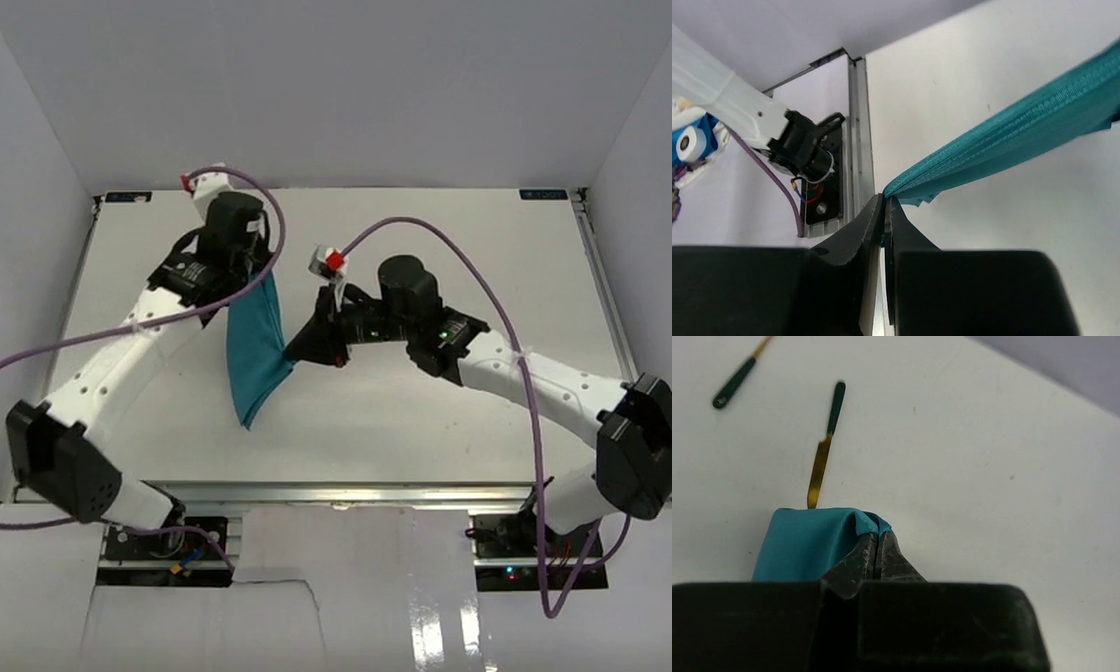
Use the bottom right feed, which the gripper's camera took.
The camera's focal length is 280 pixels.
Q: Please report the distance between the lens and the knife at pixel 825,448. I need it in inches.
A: Maybe 15.5 inches.
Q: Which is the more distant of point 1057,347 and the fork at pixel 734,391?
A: Probably point 1057,347.
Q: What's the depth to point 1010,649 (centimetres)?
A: About 3.0 centimetres.
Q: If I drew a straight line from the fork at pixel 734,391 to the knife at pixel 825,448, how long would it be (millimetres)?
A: Close to 138 millimetres.
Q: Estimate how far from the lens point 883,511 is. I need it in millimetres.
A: Approximately 412 millimetres.
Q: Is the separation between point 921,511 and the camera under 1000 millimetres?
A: yes
